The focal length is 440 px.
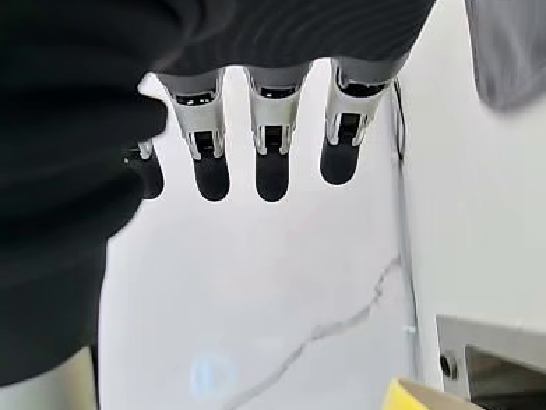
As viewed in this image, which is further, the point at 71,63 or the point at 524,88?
the point at 524,88

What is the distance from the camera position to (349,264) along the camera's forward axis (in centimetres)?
59.1

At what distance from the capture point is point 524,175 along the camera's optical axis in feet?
1.06

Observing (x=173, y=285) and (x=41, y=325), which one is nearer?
(x=41, y=325)

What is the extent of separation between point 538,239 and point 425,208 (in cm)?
27.5

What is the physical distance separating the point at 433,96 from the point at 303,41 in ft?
1.65

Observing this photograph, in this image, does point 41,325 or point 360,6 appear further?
point 360,6

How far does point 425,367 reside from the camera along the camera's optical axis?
54.8cm

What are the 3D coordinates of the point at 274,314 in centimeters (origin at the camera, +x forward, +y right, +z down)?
(59.3, 0.2, 15.1)

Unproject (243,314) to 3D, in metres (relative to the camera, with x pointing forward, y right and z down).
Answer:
(0.598, -0.041, 0.153)

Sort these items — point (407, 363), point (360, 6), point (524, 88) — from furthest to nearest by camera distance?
point (407, 363)
point (524, 88)
point (360, 6)

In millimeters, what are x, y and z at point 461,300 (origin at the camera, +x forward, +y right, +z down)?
(432, 184, 94)

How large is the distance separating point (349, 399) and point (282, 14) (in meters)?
0.57

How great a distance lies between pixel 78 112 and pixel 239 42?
0.149 feet

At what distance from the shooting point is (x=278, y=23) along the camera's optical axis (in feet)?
0.29

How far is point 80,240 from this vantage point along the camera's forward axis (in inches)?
2.45

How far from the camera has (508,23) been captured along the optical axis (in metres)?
0.35

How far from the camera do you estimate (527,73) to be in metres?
0.32

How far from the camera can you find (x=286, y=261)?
600 mm

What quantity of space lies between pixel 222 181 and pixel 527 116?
0.24 m

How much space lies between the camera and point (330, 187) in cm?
60.6

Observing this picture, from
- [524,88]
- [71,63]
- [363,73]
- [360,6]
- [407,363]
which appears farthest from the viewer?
[407,363]

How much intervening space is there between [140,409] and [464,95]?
1.839ft
